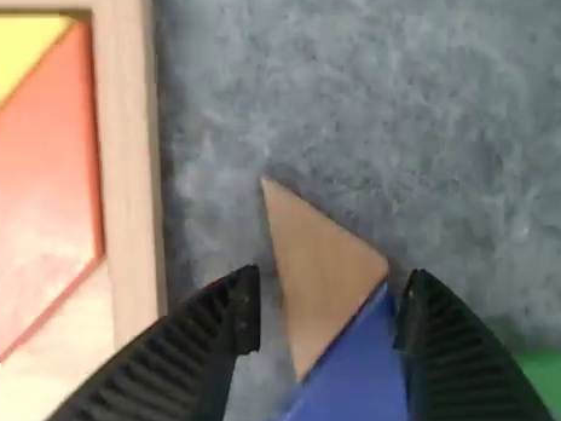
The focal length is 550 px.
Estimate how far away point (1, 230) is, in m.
0.114
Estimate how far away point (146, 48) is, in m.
0.106
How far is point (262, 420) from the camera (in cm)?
13.2
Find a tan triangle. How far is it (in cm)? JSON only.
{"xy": [316, 253], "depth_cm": 11.8}
